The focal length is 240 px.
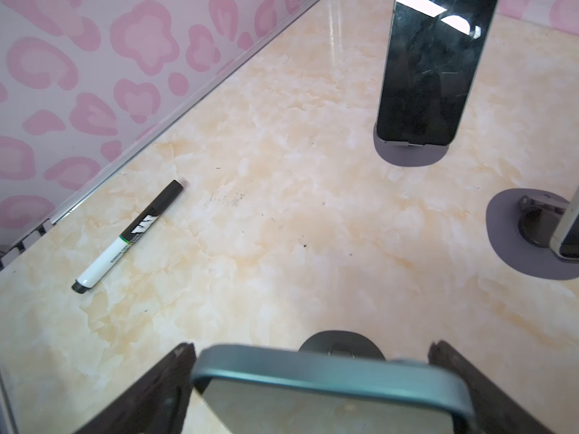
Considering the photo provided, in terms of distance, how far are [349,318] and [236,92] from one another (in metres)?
0.33

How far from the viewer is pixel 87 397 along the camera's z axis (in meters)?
0.24

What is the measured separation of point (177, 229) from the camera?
290 mm

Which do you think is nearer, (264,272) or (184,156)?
(264,272)

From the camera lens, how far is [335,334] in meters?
0.21

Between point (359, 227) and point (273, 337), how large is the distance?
0.416 ft

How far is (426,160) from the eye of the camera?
25.7cm

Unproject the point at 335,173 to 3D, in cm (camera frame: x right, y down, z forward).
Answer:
(5.3, -4.6, 27.5)

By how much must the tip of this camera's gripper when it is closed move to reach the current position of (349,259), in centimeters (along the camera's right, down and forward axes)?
(5.0, -1.3, 13.8)

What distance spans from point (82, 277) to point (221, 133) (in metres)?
0.21

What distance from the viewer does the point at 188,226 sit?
288 mm

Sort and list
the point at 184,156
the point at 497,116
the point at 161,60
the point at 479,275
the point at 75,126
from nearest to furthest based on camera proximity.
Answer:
the point at 479,275 → the point at 497,116 → the point at 184,156 → the point at 75,126 → the point at 161,60

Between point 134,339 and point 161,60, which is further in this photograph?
point 161,60

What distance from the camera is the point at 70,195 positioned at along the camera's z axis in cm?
41.4

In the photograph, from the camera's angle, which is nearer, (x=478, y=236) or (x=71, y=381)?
(x=478, y=236)

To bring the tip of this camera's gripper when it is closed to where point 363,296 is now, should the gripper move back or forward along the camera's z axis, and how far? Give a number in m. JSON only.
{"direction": "forward", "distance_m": 0.122}

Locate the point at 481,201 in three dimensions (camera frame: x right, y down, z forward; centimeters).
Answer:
(19.1, -1.4, 22.6)

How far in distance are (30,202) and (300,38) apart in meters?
0.46

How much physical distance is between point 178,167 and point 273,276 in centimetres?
19.2

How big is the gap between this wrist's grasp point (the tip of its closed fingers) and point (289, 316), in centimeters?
13.4

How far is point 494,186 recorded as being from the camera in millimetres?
229

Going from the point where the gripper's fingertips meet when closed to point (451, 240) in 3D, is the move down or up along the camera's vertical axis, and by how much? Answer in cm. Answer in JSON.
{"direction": "up", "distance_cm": 3.0}

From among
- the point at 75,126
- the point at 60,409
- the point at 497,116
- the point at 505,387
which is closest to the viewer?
the point at 505,387

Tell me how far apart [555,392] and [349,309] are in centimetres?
15.6

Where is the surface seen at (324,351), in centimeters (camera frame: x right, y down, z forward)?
(3.1, 10.7, 20.5)

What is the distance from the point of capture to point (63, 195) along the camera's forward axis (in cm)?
40.7

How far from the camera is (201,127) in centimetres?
35.1
